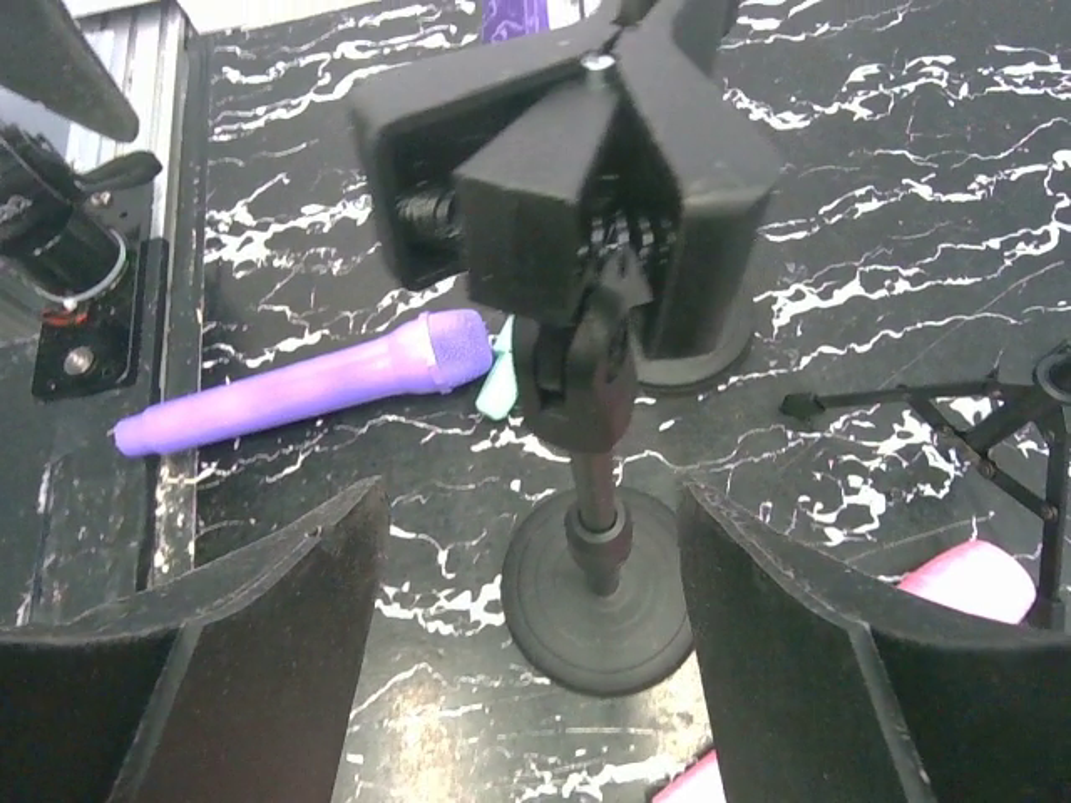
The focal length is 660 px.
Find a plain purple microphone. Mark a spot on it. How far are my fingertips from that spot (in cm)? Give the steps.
Where the fingertips would meet: at (529, 495), depth ≈ 14.9 cm
Plain purple microphone: at (437, 352), depth ≈ 37.4 cm
Forward = object depth - fingertip depth = 37.4 - 14.9 = 22.5 cm
Right of the fingertips ≈ -5.5 cm
Down from the fingertips ≈ -5.2 cm
Total distance = √(forward² + right² + down²) = √(22.5² + (-5.5)² + (-5.2)²) = 23.7 cm
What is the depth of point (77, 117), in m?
0.263
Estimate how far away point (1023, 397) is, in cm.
28.4
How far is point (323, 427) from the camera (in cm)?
41.1
